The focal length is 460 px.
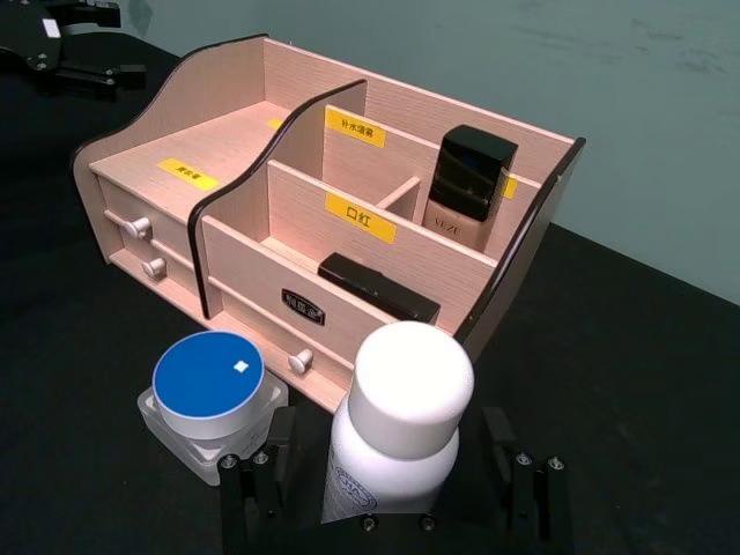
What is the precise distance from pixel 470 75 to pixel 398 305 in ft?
1.022

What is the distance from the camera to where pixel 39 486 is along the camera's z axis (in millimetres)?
229

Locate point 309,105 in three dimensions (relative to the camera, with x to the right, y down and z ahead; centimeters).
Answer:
(-3.8, -11.5, 30.3)

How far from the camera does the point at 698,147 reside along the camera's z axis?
0.376m

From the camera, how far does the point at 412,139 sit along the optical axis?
0.292 m

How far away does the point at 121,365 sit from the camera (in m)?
0.285

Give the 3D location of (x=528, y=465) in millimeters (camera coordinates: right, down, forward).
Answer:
(49, 56, 135)

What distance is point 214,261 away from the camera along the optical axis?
28.0 centimetres

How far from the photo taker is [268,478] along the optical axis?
0.131 m

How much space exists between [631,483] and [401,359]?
21.9 cm

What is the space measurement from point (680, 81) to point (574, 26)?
98 mm

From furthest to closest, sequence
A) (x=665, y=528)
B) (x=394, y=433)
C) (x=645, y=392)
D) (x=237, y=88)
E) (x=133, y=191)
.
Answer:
(x=237, y=88) → (x=645, y=392) → (x=133, y=191) → (x=665, y=528) → (x=394, y=433)

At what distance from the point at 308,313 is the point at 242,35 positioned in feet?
1.767

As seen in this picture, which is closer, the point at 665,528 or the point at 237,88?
the point at 665,528

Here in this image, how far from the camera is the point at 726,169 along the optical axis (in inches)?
14.66

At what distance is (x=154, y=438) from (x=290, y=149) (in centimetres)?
19.6

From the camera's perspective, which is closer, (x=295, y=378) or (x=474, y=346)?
(x=474, y=346)

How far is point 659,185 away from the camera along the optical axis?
16.07 inches

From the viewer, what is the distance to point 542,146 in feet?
0.979

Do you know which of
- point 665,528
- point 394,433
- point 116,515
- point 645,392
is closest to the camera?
point 394,433

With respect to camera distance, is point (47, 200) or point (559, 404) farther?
point (47, 200)

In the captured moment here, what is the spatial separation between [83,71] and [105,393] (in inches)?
9.39

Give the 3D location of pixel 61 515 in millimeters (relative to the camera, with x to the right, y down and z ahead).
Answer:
(-149, 116, 221)
